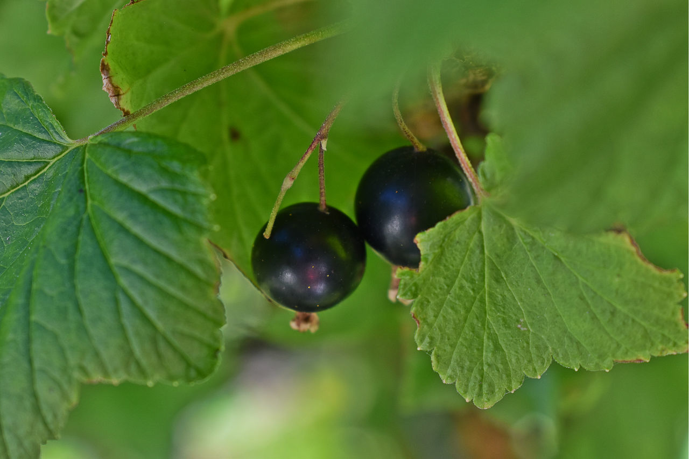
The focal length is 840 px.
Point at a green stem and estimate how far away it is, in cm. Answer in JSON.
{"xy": [225, 73], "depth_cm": 7.9}
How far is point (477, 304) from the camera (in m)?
0.080
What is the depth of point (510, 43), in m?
0.054
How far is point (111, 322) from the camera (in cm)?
7.1
